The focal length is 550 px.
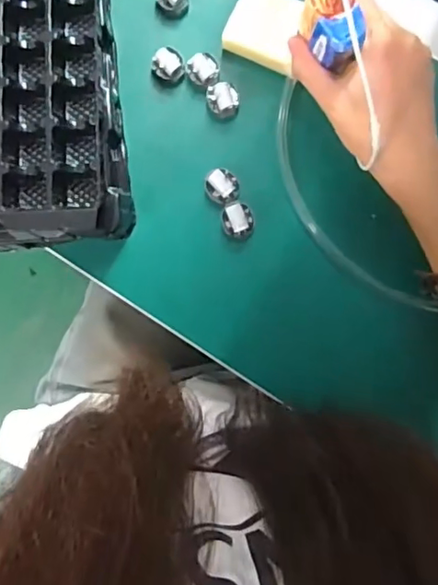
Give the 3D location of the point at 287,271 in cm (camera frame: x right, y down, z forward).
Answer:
(5.4, -1.8, 44.6)

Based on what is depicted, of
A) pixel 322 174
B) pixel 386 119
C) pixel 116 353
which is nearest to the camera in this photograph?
pixel 386 119

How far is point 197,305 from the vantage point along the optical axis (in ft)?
1.492

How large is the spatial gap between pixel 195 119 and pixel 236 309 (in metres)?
0.159

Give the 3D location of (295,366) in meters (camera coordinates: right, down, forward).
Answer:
(0.059, 0.055, 0.448)

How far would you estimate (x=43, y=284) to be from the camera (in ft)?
3.877

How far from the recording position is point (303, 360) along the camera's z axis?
0.447m

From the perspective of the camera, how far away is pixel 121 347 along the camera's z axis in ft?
1.770

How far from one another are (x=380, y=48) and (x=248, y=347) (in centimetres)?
24.1

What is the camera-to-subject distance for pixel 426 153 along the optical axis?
1.199ft

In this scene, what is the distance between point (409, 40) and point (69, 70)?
248 millimetres

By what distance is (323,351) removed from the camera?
0.443 metres

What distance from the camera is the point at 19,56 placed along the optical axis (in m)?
0.404

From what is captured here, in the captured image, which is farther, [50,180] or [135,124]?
[135,124]

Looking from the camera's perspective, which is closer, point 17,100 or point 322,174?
point 17,100

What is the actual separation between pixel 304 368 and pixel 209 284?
9.7 centimetres

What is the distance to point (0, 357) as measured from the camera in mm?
1186

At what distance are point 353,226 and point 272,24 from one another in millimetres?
170

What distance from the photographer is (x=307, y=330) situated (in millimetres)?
446

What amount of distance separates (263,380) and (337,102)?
0.715 ft

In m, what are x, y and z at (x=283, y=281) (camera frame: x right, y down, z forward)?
(0.051, -0.010, 0.447)

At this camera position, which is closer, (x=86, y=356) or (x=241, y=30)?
(x=241, y=30)

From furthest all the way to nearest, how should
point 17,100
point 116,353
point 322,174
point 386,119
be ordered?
point 116,353, point 322,174, point 17,100, point 386,119
